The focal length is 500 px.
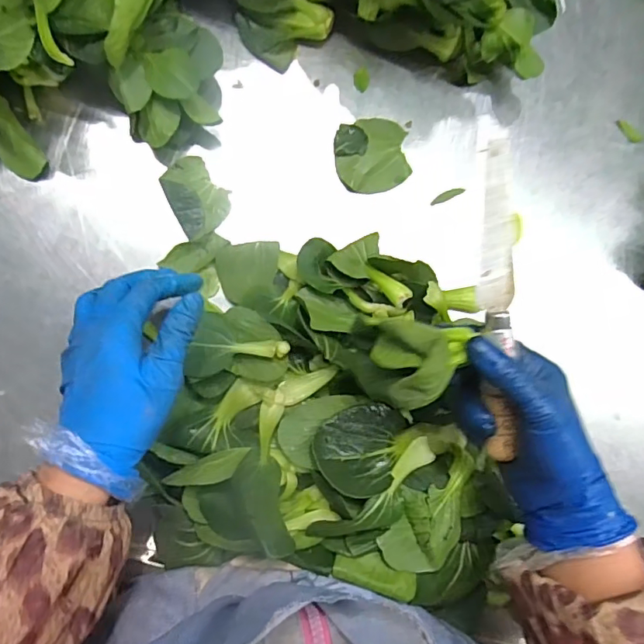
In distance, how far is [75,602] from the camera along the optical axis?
0.259 m

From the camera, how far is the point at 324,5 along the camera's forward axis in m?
0.388

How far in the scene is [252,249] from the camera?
38.6 cm

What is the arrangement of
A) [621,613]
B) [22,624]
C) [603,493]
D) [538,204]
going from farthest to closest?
1. [538,204]
2. [603,493]
3. [621,613]
4. [22,624]

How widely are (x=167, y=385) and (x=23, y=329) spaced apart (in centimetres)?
17.5

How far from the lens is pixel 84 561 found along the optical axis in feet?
0.834

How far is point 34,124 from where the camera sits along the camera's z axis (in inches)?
15.20

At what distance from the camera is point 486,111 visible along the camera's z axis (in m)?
0.430

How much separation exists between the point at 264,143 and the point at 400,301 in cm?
17.8

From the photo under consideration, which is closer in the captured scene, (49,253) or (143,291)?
(143,291)

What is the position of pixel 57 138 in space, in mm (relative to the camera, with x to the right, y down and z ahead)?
(-205, -142, 391)

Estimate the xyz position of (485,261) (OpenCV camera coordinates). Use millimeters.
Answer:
(98, -36, 302)

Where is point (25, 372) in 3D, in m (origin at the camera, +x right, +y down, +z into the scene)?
(-0.227, 0.038, 0.386)

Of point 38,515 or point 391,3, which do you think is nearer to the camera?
point 38,515

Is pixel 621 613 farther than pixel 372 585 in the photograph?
No

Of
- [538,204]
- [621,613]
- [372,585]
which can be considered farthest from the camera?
[538,204]

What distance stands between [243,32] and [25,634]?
1.366 feet

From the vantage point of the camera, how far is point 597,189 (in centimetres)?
43.2

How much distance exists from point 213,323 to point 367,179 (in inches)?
6.74

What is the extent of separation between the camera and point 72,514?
0.836 feet

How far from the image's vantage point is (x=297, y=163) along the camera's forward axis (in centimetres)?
43.4

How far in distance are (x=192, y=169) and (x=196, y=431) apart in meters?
0.204

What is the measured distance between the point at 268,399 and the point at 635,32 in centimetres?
45.1
